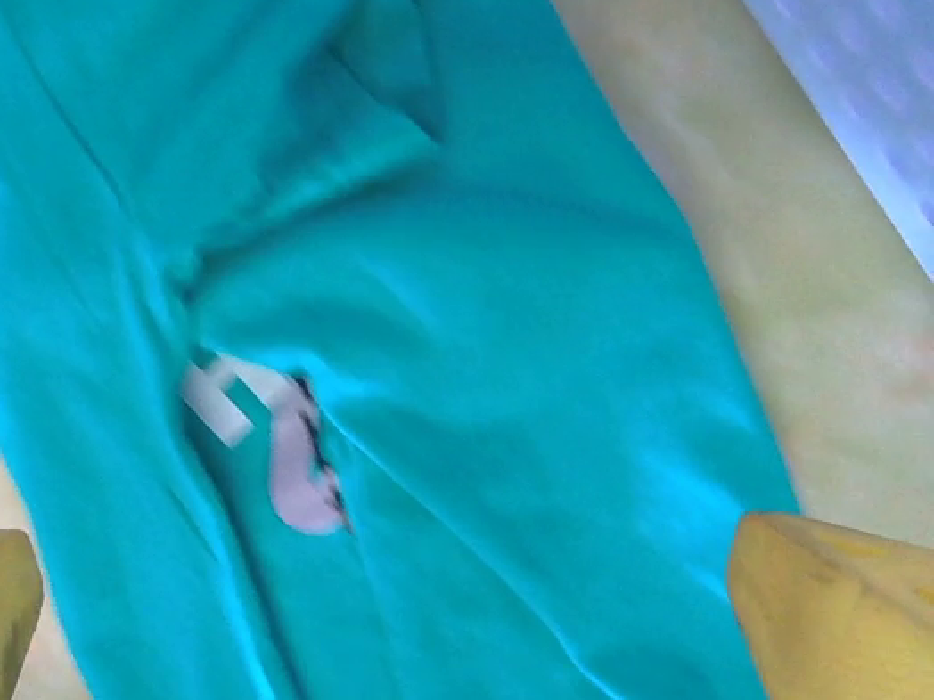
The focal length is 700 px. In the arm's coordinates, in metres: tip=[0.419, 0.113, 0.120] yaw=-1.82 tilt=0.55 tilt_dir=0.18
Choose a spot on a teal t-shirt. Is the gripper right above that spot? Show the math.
Teal t-shirt: pixel (544, 390)
Where the gripper would land: (471, 435)
Error right in the image ≈ 0.020 m
Error up in the image ≈ 0.012 m
Image right, in the arm's axes = (cos(yaw), sin(yaw)) = (cos(-1.82), sin(-1.82)) = (-0.247, -0.969)
Image up, in the arm's axes = (-sin(yaw), cos(yaw)) = (0.969, -0.247)
Move = error right · image right + error up · image up = 0.020 · (-0.247, -0.969) + 0.012 · (0.969, -0.247) = (0.007, -0.022) m
Target = tip + move = (0.419, 0.113) + (0.007, -0.022) = (0.426, 0.091) m
Distance to move = √(0.007² + (-0.022)²) = 0.023 m
Lined up (within 0.02 m)? 0.023 ≥ 0.02, so no
